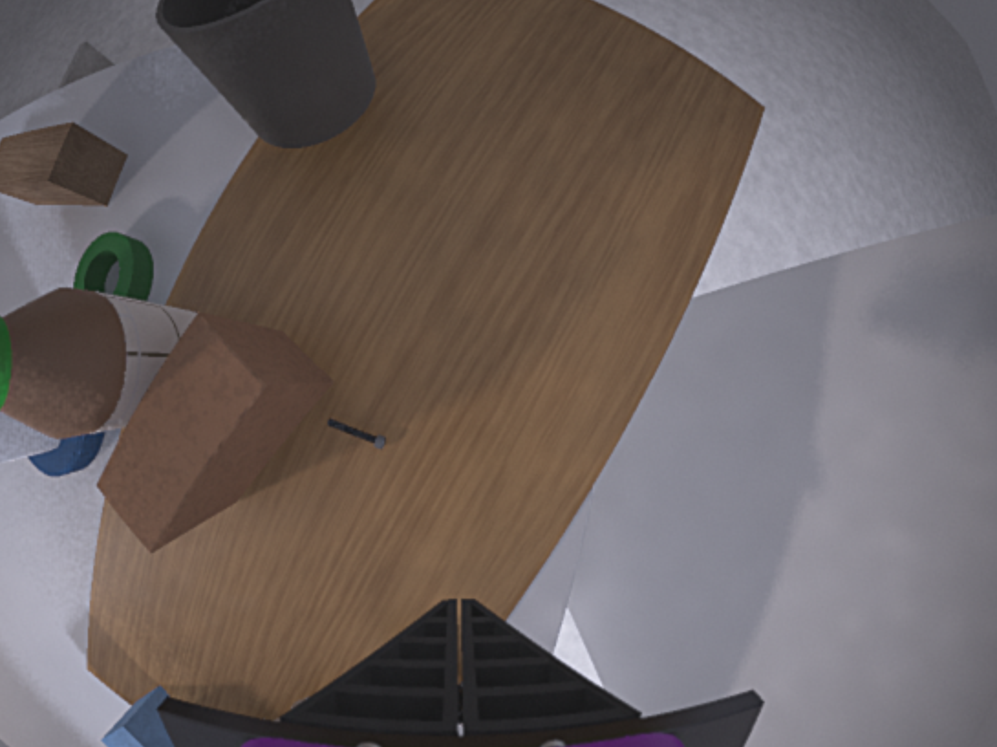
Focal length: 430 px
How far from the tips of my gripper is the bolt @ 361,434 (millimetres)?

98 mm

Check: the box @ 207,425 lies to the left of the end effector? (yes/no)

yes

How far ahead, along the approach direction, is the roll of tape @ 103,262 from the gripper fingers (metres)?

0.071 m

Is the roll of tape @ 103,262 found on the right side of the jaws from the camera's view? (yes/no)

no

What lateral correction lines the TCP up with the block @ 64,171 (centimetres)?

left by 21.9 cm

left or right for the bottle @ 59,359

left

